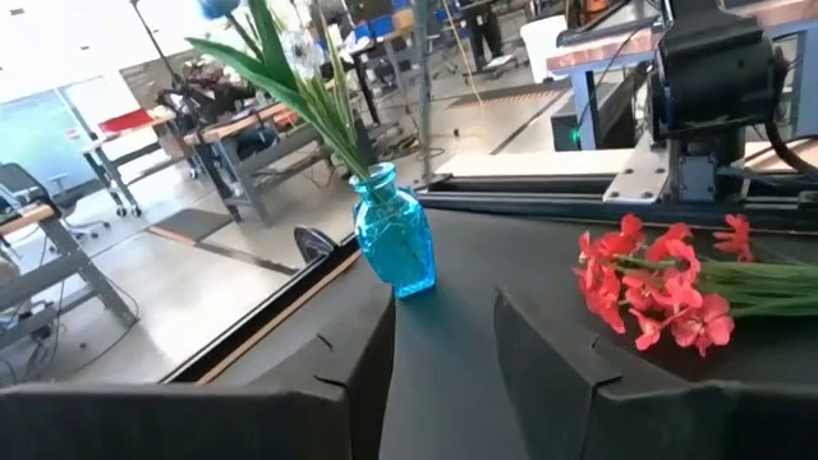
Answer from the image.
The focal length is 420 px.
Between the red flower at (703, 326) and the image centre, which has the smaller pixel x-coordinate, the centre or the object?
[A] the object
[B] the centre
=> B
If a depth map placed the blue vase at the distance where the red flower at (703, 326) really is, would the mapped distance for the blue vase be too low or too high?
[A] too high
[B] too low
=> B
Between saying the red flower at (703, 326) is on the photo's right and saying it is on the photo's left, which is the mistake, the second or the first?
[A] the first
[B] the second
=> B
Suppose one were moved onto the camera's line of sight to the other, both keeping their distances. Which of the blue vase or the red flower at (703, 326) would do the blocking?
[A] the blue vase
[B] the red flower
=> B
